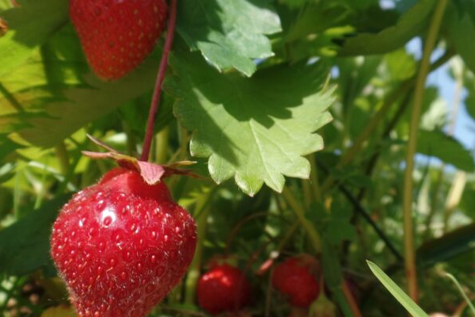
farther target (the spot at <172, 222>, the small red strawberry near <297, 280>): The small red strawberry near <297, 280>.
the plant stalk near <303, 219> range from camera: 14 inches.
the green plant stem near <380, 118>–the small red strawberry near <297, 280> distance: 3 inches.
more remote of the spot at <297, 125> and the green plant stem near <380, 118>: The green plant stem near <380, 118>.
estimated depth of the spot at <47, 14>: 13 inches.
